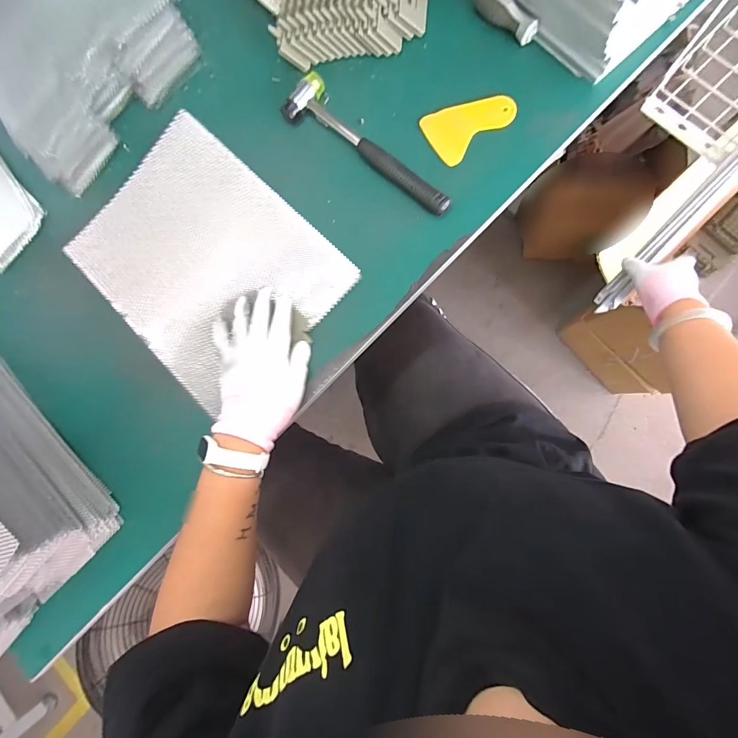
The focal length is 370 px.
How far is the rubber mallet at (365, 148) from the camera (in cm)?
43.4
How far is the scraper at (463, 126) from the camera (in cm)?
43.3
